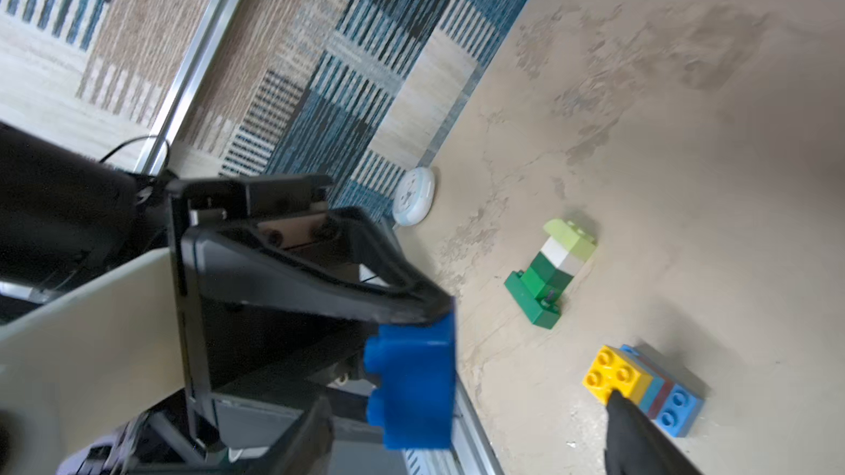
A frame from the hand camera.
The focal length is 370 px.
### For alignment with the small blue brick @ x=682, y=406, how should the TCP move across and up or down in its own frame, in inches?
right by 5.9 / down by 5.5

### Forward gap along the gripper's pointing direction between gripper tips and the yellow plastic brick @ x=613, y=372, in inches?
4.6

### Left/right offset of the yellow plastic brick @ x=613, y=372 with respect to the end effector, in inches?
right by 3.8

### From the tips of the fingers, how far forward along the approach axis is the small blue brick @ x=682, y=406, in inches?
4.6

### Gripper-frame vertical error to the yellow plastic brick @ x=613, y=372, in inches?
down by 4.3

